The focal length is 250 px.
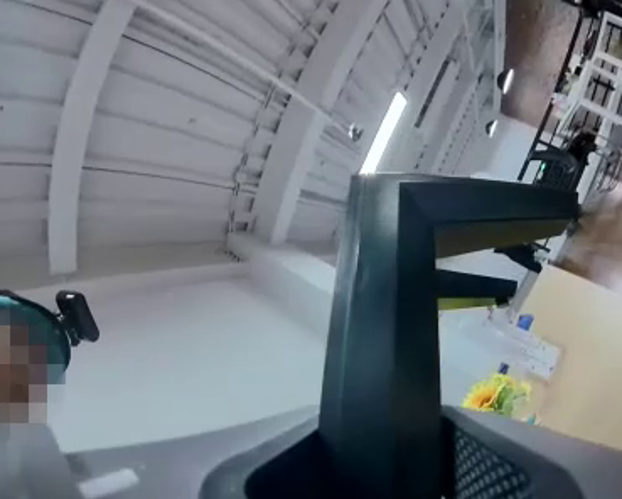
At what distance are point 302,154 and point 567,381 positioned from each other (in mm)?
2204

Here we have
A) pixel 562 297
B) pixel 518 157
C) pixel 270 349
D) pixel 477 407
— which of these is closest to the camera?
pixel 477 407

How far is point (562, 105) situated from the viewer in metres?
1.705

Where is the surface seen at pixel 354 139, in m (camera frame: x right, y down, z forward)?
(0.357, -1.016, 2.253)

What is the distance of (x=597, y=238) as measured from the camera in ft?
4.459

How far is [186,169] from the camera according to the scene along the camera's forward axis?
185.8 centimetres

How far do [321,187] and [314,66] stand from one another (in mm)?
1370

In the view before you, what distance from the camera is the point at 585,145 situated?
1495mm

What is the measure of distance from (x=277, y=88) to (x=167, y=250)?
151.5 cm

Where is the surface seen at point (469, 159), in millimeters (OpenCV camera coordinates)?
(3711, -2364, 5290)

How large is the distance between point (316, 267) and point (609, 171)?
132.55 inches

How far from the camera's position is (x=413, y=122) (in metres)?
3.418

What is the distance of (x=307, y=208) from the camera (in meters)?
3.084

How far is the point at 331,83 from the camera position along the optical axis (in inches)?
77.10

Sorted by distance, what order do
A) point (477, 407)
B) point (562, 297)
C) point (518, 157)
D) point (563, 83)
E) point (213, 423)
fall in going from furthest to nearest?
1. point (518, 157)
2. point (563, 83)
3. point (213, 423)
4. point (562, 297)
5. point (477, 407)

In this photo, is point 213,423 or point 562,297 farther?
point 213,423

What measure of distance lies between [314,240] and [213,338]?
7.460 ft

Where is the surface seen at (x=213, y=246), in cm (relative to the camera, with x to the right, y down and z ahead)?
(-83.7, -3.0, 224.9)

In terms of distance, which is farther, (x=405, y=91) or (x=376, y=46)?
(x=405, y=91)

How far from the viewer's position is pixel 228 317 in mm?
1573

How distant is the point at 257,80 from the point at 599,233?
3.263m

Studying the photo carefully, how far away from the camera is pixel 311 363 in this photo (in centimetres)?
136.2

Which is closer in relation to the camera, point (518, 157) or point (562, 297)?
point (562, 297)
